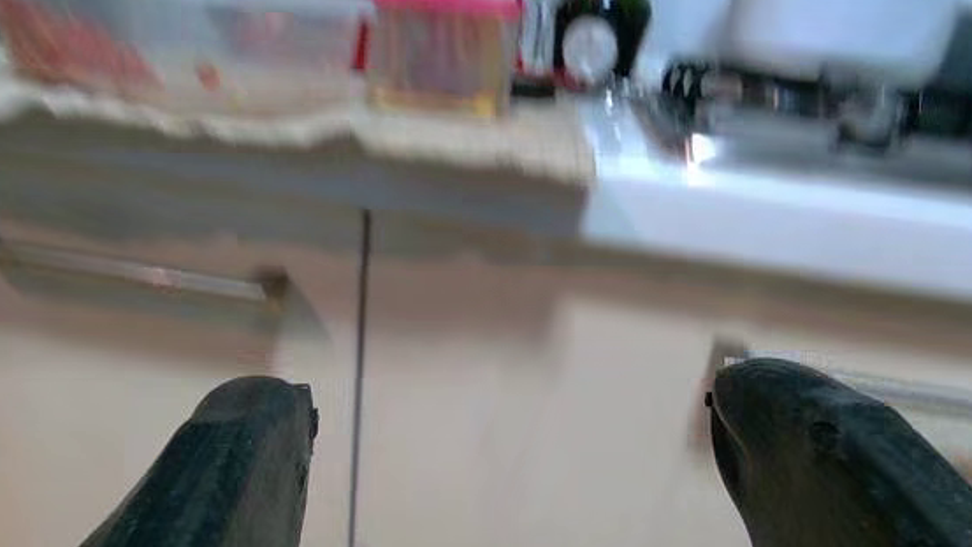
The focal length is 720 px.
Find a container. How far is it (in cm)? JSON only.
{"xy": [445, 41], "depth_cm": 41.6}
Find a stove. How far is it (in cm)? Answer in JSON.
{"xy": [718, 116], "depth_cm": 36.8}
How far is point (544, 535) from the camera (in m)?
0.442
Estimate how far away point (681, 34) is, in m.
0.787
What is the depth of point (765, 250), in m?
0.336
